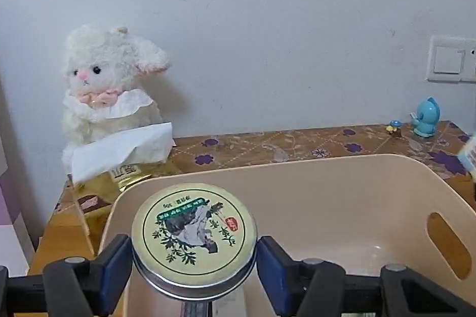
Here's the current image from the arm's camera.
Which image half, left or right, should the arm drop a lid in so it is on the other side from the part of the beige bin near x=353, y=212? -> left
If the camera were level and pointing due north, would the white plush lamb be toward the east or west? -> west
